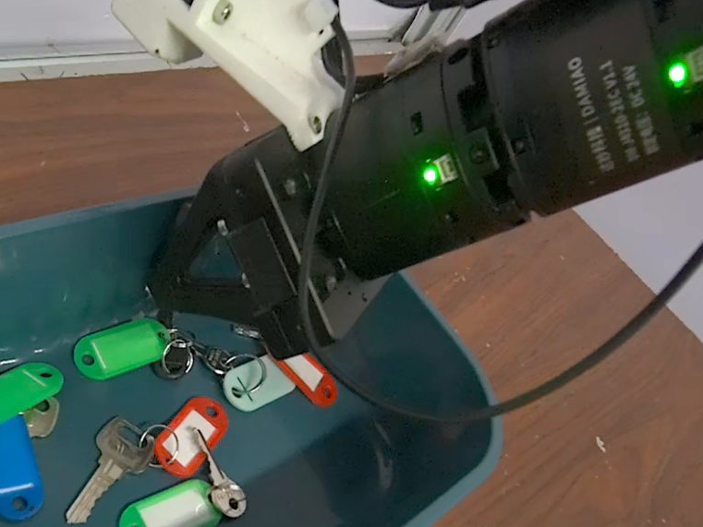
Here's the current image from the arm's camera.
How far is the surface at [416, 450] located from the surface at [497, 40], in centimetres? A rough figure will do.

19 centimetres

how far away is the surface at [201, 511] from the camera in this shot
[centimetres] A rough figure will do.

25 centimetres

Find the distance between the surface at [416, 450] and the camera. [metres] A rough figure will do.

0.32 metres

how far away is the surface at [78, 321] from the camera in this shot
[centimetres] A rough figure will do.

27 centimetres

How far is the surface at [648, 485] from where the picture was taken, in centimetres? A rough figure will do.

46 centimetres

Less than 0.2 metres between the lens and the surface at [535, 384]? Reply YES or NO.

NO

